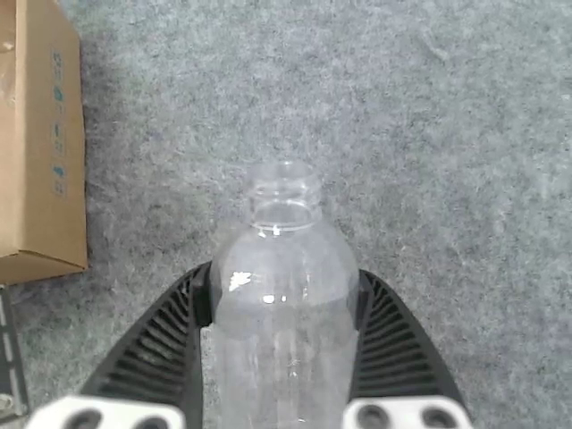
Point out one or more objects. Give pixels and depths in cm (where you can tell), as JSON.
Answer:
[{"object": "clear bottle", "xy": [284, 268]}, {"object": "box", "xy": [36, 134], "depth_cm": 19.0}]

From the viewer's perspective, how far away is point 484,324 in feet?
0.648

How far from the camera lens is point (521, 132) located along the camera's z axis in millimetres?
232

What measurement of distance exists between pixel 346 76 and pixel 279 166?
74 millimetres

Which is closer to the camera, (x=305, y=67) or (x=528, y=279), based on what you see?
(x=528, y=279)

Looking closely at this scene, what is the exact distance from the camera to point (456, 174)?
0.739 ft

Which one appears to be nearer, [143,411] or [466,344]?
[143,411]

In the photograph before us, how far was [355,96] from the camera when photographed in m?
0.247

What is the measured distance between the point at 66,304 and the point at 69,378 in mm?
37

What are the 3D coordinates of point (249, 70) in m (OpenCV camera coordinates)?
(-0.029, -0.093, 0.259)

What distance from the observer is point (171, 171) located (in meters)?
0.237

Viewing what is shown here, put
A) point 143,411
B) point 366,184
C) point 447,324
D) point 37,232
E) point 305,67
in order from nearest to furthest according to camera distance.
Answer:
point 143,411
point 37,232
point 447,324
point 366,184
point 305,67

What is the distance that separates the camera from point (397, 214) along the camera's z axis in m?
0.219

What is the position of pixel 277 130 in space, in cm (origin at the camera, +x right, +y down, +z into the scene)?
(-1.0, -5.1, 24.2)

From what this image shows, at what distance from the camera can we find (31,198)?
178mm

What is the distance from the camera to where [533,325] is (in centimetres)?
19.6

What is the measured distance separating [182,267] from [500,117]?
0.200 meters

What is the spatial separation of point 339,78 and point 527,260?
149mm
